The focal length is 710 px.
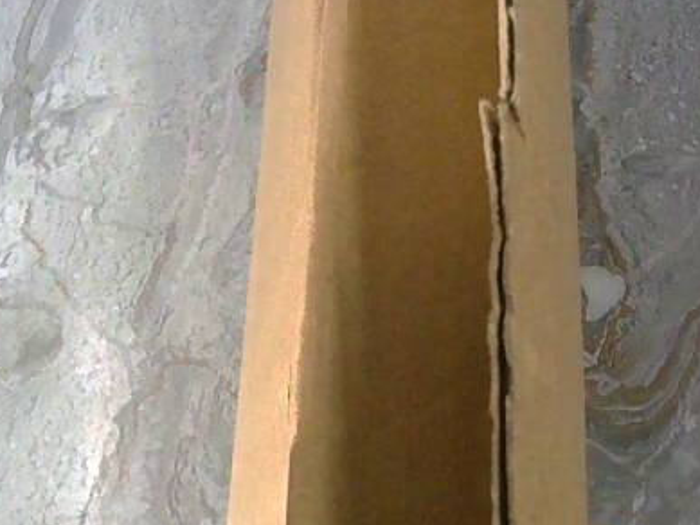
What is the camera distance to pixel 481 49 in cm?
9.4

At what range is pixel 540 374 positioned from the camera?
0.08 metres

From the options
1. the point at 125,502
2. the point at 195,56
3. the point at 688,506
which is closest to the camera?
the point at 688,506

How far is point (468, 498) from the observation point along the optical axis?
0.247ft

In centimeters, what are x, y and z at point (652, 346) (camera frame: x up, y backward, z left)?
(-3.1, -24.7, -11.1)

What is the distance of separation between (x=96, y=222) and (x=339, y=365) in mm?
235

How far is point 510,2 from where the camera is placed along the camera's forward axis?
97 millimetres

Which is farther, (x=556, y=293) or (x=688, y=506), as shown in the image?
(x=688, y=506)

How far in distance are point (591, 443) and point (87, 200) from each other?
218 mm

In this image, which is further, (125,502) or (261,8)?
(261,8)

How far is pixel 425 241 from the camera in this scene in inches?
3.38

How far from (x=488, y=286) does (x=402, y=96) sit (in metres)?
0.03

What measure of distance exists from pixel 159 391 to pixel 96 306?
0.142 ft

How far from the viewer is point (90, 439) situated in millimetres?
261

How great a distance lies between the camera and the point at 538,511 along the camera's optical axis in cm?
7.5

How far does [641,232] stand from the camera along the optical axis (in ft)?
0.86

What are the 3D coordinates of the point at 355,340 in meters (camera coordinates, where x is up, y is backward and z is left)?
(-0.009, -0.083, -0.001)

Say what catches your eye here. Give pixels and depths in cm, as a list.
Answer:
- paper box [420, 238]: 8.6 cm
